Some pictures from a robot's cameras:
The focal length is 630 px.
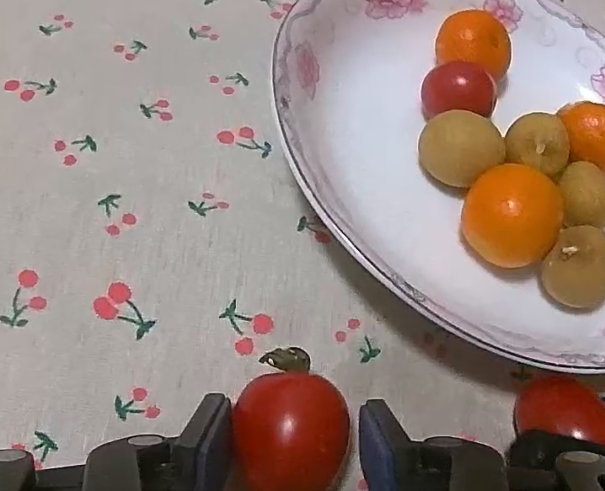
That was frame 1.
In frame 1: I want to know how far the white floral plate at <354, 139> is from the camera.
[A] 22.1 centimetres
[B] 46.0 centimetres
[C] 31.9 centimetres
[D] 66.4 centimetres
A
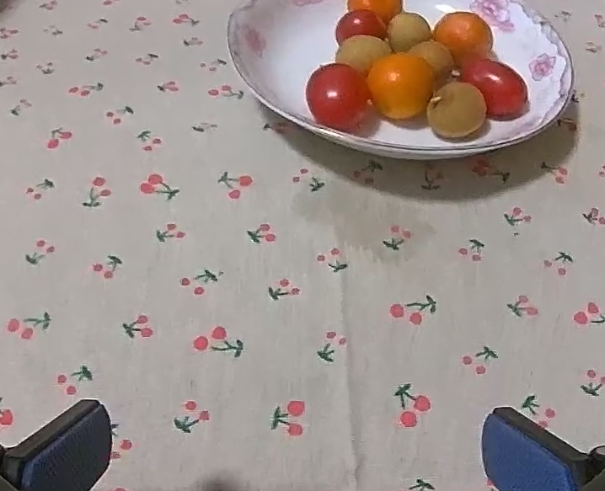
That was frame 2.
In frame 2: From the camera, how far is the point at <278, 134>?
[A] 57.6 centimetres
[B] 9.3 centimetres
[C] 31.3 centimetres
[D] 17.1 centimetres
C
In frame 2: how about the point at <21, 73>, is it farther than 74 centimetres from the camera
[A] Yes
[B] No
B
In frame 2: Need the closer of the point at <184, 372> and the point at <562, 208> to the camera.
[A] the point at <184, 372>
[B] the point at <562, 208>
A
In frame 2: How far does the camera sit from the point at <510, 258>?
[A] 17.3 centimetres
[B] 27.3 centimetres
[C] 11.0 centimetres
B
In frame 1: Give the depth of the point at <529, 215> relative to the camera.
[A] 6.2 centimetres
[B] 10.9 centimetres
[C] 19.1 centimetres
C
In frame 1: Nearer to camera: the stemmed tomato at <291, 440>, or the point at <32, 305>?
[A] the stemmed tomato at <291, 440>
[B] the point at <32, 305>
A
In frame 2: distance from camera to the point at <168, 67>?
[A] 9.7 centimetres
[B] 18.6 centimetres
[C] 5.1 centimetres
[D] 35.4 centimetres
D
